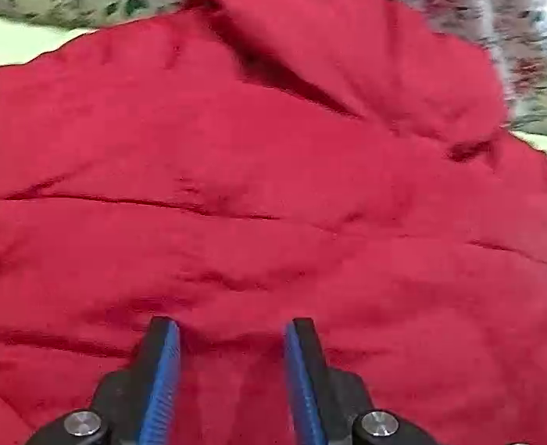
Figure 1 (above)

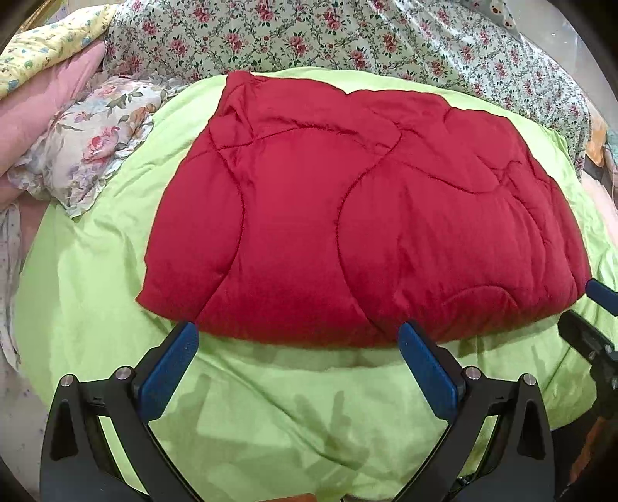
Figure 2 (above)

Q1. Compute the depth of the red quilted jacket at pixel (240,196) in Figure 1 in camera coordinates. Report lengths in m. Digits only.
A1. 0.165

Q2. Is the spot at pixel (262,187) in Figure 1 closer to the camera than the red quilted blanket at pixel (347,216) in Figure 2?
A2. No

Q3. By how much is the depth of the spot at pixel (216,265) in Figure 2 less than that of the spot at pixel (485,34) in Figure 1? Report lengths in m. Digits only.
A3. 0.220

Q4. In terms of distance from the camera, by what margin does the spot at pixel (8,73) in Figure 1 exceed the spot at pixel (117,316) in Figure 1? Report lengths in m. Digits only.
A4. 0.053

